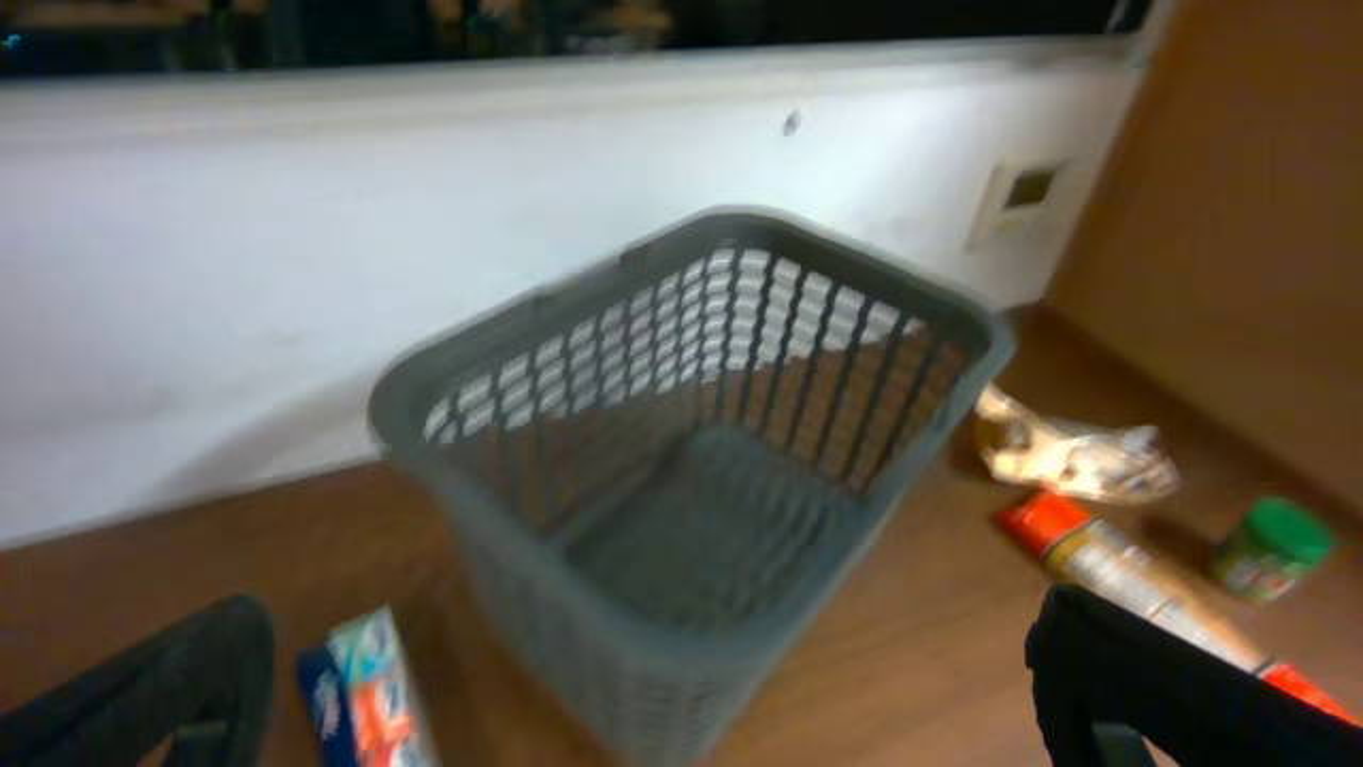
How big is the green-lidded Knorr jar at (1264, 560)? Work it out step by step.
Physical size ~ 10.3 cm
Edges: (1237, 592), (1306, 512)
Size in pixels = sqrt((1306 - 1237)**2 + (592 - 512)**2) = 106 px
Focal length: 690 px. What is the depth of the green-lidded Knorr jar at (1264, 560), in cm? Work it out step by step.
Distance = focal length * physical size / size in pixels = 690 * 10.3 / 106 = 67.0 cm
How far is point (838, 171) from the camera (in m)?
0.778
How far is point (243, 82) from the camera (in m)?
0.509
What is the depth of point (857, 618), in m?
0.643
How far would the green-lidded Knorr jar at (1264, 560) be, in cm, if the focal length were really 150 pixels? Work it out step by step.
Distance = focal length * physical size / size in pixels = 150 * 10.3 / 106 = 14.6 cm
